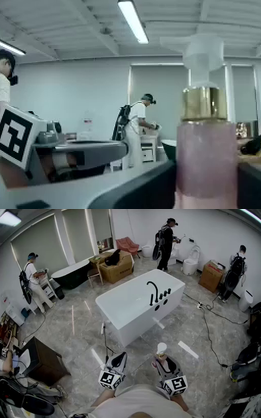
Prompt: Please report the distance between the lens and point x=110, y=25. Measure in feet.
Response: about 9.8 feet

Prompt: Find the real distance, not the image one, between point x=123, y=71 and point x=103, y=23. Measure in feet.
Response: about 4.6 feet

Prompt: How far away does point x=123, y=71 sit from the point where this was shot? Measure in feet.
Response: about 13.5 feet

Prompt: Is point x=257, y=123 less than 6 feet away from where the picture was taken? Write 1 for yes and 0 for no.
Response: 0

Prompt: Which one is farther, camera-wise: point x=150, y=7 or point x=77, y=97?
Response: point x=77, y=97

Prompt: I'd like the distance from the camera to point x=167, y=129. Measure in feet.
Response: about 12.4 feet

Prompt: Could you estimate how far point x=103, y=23 is from the camera? Measure in feet.
Response: about 9.7 feet

